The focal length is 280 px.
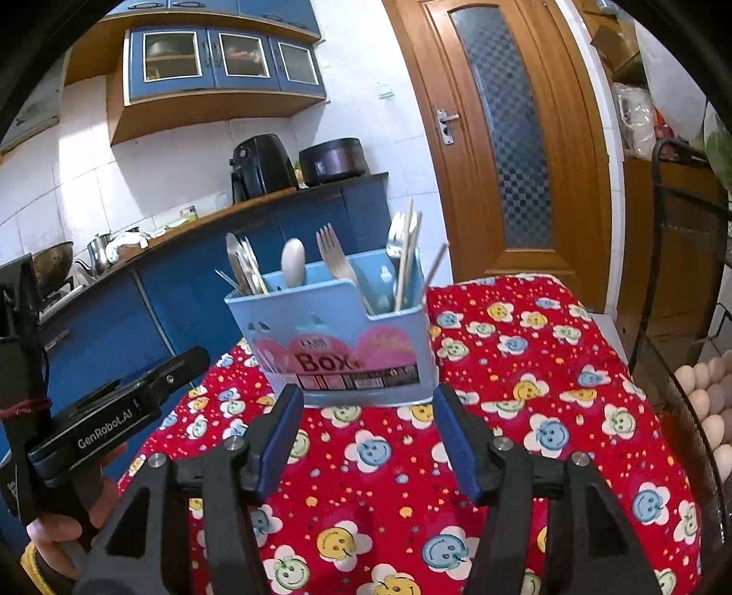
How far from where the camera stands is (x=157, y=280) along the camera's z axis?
511 mm

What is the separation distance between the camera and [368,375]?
10.16 inches

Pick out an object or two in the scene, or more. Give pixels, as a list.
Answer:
- black wire rack (657, 229)

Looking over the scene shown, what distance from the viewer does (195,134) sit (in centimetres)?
90.9

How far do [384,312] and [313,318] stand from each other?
8.5 cm

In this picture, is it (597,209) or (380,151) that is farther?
(380,151)

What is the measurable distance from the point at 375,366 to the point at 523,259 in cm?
126.5

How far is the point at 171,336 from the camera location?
551 mm

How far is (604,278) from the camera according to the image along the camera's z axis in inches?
39.84

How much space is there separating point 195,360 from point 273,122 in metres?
1.678

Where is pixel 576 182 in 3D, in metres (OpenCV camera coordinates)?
(0.940, -0.608, 0.887)

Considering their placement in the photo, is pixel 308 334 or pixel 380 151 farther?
pixel 380 151

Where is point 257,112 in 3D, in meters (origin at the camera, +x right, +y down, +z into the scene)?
(-0.575, -1.073, 1.096)

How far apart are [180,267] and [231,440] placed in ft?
2.147

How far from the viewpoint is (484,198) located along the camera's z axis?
3.801 ft

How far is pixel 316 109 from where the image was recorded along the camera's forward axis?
128.0 cm

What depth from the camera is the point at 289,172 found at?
1026 millimetres

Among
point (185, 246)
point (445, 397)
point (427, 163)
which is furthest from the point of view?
point (427, 163)
